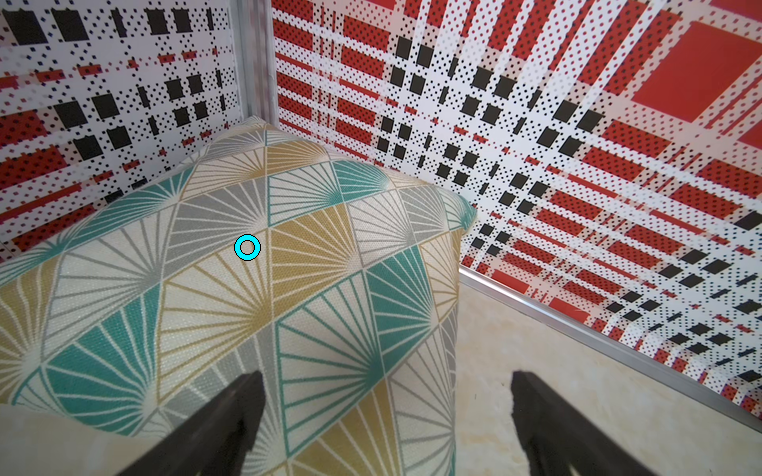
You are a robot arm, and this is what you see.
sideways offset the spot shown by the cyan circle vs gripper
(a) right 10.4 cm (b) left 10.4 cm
b
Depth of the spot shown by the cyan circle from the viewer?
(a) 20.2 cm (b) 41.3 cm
a
